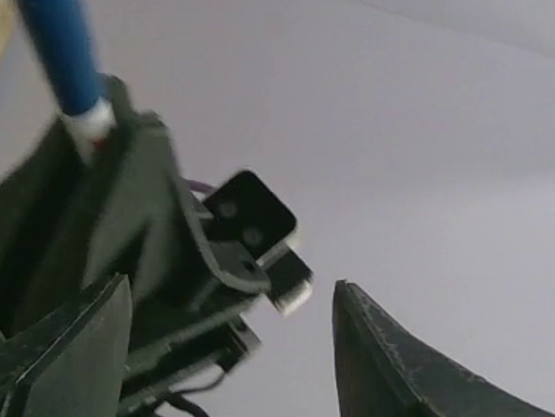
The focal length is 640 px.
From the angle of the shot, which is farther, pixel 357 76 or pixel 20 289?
pixel 357 76

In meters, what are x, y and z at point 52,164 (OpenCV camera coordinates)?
(-0.056, -0.011, 0.158)

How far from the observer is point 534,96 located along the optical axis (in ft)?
3.116

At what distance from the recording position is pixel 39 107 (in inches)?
33.89

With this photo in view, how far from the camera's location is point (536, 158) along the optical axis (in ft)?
3.055

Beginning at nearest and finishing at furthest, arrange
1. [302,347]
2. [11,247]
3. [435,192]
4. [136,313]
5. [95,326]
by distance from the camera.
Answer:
[95,326] → [11,247] → [136,313] → [302,347] → [435,192]

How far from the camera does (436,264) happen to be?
0.887 m

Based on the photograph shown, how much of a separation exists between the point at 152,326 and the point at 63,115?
8.8 centimetres

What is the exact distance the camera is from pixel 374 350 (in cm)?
9.9

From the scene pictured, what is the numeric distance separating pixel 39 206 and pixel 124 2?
0.819 metres

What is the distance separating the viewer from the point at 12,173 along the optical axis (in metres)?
0.164

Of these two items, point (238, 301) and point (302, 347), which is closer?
point (238, 301)

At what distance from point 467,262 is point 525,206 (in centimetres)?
12.2

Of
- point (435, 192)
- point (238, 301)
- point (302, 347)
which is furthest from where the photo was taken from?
point (435, 192)

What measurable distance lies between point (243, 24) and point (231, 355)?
29.86 inches

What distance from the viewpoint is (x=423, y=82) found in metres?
0.937

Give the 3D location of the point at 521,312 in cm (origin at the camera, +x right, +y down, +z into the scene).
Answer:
(33.3, 14.1, 88.5)

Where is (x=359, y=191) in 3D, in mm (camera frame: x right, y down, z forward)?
(113, -25, 895)

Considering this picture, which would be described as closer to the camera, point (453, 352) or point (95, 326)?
point (95, 326)

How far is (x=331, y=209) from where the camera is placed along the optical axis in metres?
0.885

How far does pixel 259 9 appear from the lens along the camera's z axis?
93.3cm

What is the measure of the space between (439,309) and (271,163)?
0.302 meters

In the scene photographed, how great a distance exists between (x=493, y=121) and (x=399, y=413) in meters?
0.921
